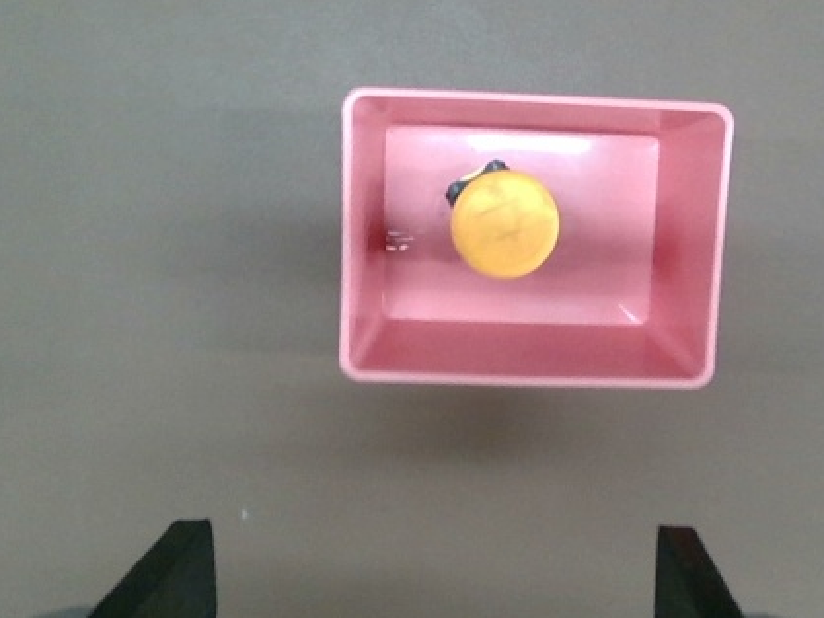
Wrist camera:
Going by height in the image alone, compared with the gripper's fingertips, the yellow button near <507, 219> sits higher.
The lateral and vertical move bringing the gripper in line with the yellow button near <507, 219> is 0.7 inches right and 2.6 inches up.
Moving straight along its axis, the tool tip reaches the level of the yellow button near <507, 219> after 4.4 inches.
